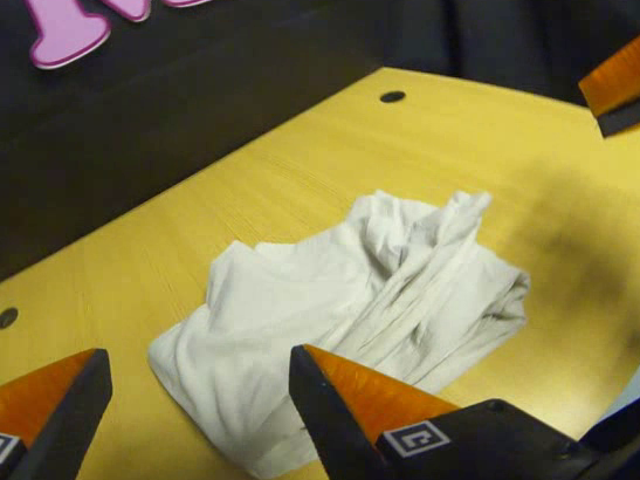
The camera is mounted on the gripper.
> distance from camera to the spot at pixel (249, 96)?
573 mm.
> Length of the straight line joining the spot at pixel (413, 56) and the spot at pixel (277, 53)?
413 mm.
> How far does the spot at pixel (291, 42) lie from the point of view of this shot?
562 mm.
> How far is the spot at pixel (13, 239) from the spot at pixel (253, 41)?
534 mm.
